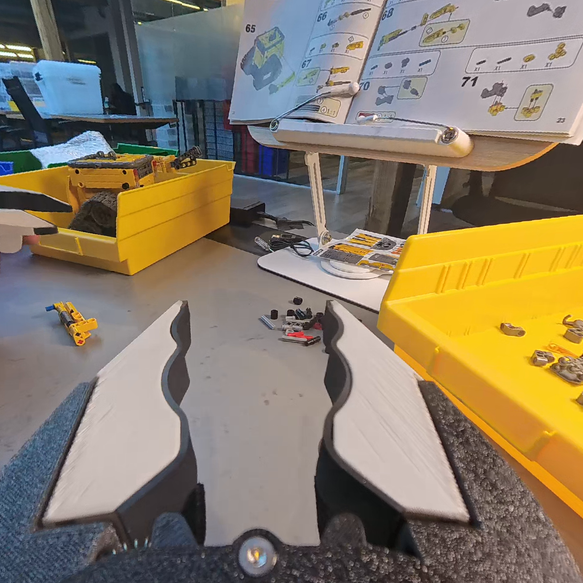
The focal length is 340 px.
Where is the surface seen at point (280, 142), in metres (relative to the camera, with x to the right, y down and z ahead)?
(-0.018, -0.171, 0.431)

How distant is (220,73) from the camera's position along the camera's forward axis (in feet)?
15.868

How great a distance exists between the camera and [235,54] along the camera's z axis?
4.639 meters

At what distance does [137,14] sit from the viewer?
533.3 cm

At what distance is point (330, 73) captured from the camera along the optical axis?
37.8 centimetres

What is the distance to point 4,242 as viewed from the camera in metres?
0.293

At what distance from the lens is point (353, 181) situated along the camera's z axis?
4934 millimetres

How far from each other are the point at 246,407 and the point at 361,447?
0.593ft

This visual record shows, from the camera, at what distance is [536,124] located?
0.289m

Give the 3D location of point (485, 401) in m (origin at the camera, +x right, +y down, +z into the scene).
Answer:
(0.113, 0.067, 0.205)

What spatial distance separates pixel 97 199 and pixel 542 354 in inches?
20.19

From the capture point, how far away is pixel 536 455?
0.181 m

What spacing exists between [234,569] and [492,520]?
46 millimetres

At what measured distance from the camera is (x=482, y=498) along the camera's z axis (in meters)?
0.063

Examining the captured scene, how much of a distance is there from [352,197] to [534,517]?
4.249 m

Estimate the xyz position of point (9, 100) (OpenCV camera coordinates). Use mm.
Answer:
(-3575, -2356, 4299)

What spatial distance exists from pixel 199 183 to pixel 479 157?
14.08 inches

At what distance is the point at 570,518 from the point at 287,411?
0.546ft
